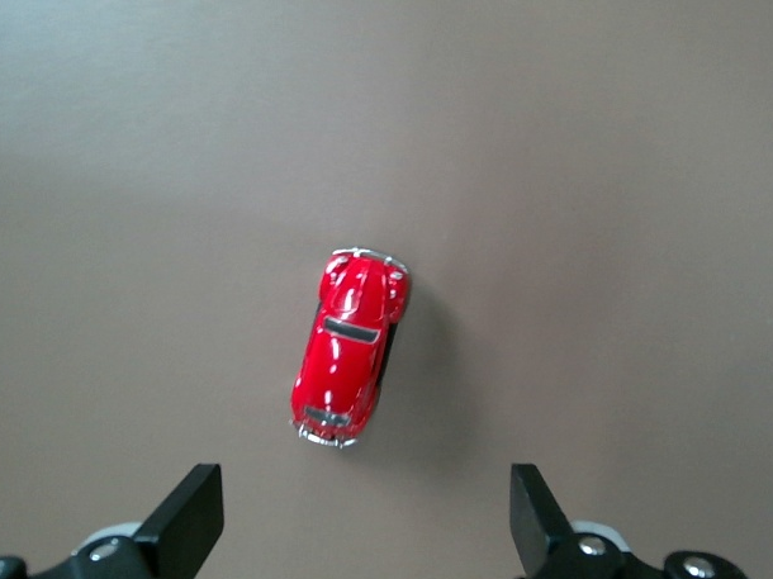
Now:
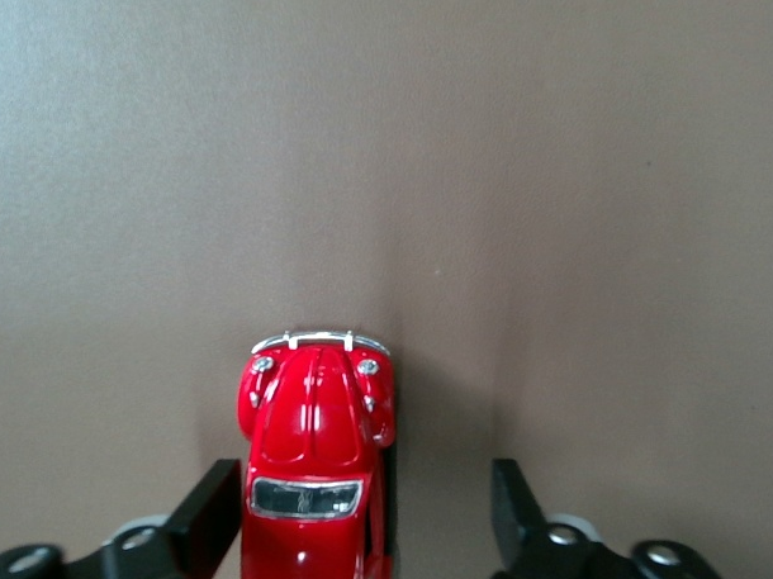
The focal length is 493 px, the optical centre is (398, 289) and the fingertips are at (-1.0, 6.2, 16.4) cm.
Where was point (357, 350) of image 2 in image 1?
[391, 266]
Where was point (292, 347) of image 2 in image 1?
[355, 256]
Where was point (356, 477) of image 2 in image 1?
[377, 328]
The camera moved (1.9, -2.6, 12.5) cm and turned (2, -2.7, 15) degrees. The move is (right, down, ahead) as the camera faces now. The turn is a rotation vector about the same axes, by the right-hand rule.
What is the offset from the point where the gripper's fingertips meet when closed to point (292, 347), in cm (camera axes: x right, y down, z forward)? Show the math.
Same point in image 1: (355, 256)
Lens distortion: small
With the camera's turn undone = (355, 256) rotated by (-2, 2.7, -15) degrees = (373, 282)
Shift in x = 373 - 292 = 81 px
Pixels from centre = 373 - 398 = -25 px
Depth = (focal length * move right - pixels from centre * move ahead) / shift = (493 * 1.9 - (-25) * 12.5) / 81 = (936.7 - (-312.5)) / 81 = 1249.2 / 81 = 15.4 cm
Right of the camera = (x - centre x) * depth / focal length = (292 - 398) * 15.4 / 493 = -3.3 cm
Down from the camera = (y - centre y) * depth / focal length = (347 - 289) * 15.4 / 493 = 1.8 cm
From the fingertips = (right, down, depth) - fingertips = (-3.3, 1.8, 15.4) - (-1.0, 6.2, 16.4) = (-2.3, -4.4, -1.0) cm
Would the fingertips close on that exact spot? no
